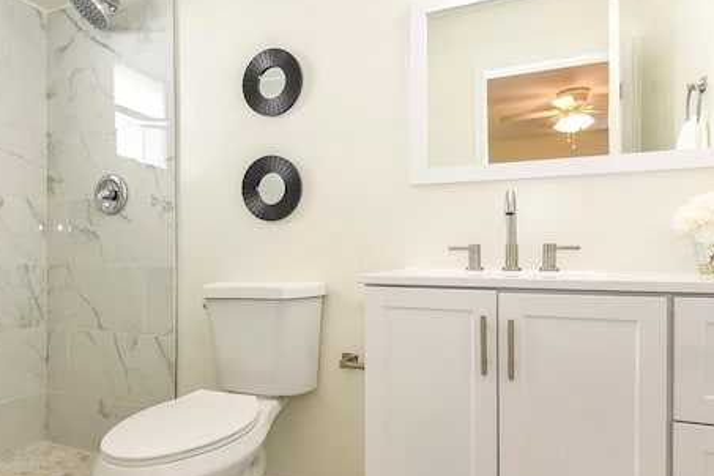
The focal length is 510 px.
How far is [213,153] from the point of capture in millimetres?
2020

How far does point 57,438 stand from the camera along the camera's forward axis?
2.26m

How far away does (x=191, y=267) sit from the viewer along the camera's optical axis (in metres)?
2.06

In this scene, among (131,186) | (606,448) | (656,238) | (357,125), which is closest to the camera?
(606,448)

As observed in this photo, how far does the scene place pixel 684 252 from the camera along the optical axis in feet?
4.86

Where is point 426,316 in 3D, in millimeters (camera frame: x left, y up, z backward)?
(-171, -196, -1297)

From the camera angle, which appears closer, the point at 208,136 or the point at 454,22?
the point at 454,22

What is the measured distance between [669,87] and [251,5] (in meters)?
1.47

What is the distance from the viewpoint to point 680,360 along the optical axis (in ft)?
3.65

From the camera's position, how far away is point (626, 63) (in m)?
1.54

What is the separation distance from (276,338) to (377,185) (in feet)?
2.06

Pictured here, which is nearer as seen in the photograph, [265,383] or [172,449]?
[172,449]

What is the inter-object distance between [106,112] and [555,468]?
7.11ft

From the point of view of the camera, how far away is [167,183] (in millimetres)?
2081

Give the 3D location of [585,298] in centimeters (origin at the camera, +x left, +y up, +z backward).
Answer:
(-50, -13, -117)

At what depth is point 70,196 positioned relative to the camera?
2.26 metres

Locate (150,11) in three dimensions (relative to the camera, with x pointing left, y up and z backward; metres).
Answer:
(0.90, 0.99, -2.12)

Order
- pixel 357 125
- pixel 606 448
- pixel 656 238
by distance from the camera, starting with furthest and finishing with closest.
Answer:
pixel 357 125 > pixel 656 238 > pixel 606 448

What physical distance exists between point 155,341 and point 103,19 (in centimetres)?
134

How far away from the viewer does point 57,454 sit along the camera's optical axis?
215cm

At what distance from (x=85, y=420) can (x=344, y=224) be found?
150 centimetres

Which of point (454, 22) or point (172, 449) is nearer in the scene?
point (172, 449)

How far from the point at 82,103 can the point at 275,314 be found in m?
1.44
